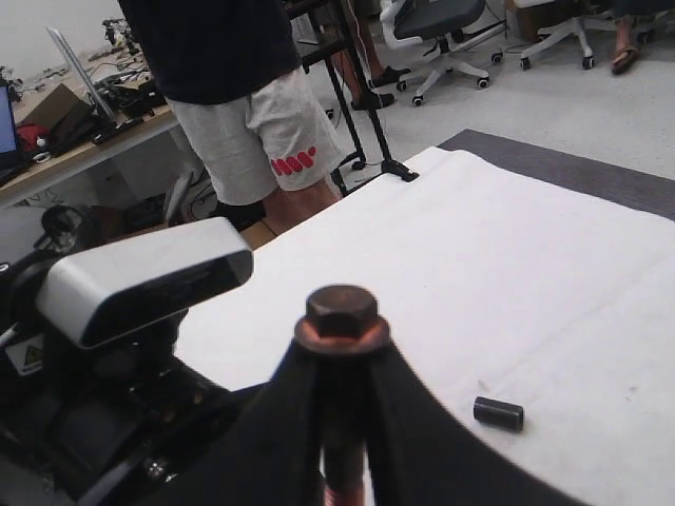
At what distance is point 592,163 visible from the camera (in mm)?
611

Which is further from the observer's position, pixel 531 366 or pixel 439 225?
pixel 439 225

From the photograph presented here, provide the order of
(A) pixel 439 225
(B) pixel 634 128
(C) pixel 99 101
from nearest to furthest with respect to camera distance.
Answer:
1. (A) pixel 439 225
2. (C) pixel 99 101
3. (B) pixel 634 128

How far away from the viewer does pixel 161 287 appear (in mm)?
170

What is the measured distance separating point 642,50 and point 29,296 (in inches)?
120.76

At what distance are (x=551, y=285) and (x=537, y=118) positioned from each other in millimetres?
2139

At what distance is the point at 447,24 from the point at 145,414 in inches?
109.39

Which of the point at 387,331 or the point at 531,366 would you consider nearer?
the point at 387,331

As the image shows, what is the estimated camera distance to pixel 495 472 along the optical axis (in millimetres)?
66

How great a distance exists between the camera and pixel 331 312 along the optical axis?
104 mm

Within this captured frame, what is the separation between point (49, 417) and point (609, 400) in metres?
0.36

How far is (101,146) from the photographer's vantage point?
4.906 ft

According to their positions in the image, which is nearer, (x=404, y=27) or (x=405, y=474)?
(x=405, y=474)

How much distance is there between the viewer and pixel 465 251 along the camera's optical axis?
56.2 cm

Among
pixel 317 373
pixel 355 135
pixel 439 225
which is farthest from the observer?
pixel 355 135

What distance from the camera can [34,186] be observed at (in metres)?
1.45

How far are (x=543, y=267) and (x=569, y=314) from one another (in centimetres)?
6.7

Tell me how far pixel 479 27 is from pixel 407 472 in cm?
402.5

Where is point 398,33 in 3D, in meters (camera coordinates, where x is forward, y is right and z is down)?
(2.884, 0.319, -1.096)

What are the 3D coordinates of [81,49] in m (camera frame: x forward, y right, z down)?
(3.313, -1.643, -1.154)

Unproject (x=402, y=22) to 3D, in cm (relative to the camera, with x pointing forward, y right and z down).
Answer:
(297.0, 35.2, -118.8)

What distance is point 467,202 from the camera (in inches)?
25.07

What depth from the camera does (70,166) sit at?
147.7 cm
